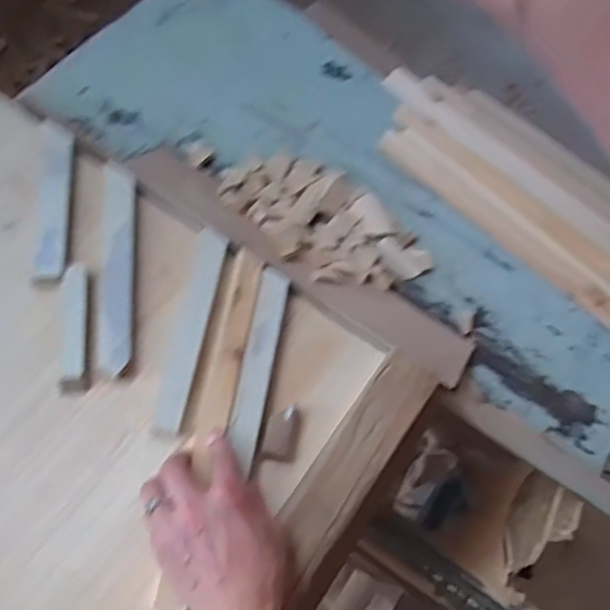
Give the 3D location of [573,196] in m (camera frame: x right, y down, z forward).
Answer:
(0.301, -0.121, 0.712)

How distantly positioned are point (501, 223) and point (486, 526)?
37.6 centimetres

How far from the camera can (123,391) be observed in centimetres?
60.0

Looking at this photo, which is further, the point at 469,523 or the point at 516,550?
the point at 469,523

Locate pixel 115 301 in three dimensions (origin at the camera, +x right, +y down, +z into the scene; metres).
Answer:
(-0.187, -0.003, 0.625)

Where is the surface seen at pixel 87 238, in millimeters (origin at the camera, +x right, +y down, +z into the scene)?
(-225, -69, 653)

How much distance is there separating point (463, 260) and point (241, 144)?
0.311 metres

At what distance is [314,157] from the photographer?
0.793m

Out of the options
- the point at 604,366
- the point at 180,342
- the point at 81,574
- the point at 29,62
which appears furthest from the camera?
the point at 29,62

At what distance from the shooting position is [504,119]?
79.1cm

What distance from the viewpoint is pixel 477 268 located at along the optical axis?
73.9 centimetres

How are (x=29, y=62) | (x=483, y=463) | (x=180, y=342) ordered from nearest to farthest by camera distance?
(x=180, y=342) → (x=483, y=463) → (x=29, y=62)

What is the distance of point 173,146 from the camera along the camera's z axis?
2.560 feet

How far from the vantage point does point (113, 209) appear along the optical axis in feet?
2.187

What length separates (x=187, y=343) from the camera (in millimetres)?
612

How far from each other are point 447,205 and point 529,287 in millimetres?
138

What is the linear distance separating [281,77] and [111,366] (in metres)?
0.472

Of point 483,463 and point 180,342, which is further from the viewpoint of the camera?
point 483,463

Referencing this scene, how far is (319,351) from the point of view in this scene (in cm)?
62.9

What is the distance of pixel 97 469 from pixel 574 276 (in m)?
0.552

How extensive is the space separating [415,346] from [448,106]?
0.314 metres

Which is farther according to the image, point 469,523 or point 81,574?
point 469,523

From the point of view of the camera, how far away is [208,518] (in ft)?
1.526
